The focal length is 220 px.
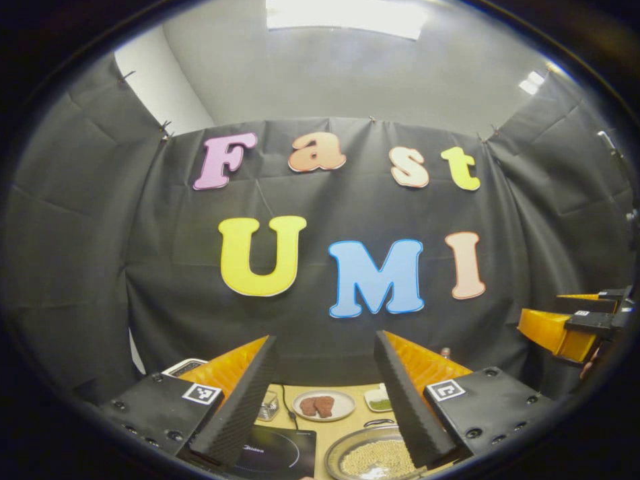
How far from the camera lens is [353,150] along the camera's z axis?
102.1 cm

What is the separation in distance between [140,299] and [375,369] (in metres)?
1.129

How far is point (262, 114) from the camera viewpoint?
2.606 metres

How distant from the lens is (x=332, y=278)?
810 mm

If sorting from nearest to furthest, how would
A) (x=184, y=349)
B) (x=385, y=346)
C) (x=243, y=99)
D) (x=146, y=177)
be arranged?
(x=385, y=346) → (x=184, y=349) → (x=146, y=177) → (x=243, y=99)

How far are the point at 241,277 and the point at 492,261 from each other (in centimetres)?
115.3

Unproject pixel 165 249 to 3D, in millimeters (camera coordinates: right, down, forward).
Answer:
(-717, 47, 806)

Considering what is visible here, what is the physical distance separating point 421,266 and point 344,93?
265.9 cm

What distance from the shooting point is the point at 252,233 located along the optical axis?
85.7 centimetres

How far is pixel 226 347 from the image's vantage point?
0.731 metres

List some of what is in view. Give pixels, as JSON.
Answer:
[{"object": "shallow steel pot", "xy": [371, 458]}, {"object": "black induction cooktop", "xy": [276, 452]}, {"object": "small loop handle", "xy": [378, 422]}]

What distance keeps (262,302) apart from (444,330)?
773mm

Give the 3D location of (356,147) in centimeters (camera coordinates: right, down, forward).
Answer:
(19.2, -55.4, 102.8)

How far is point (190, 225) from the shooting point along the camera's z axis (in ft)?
2.803

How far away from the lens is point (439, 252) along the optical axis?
2.705 feet

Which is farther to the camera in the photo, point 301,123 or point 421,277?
point 301,123

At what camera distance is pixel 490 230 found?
0.842 m

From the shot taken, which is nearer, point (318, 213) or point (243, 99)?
point (318, 213)
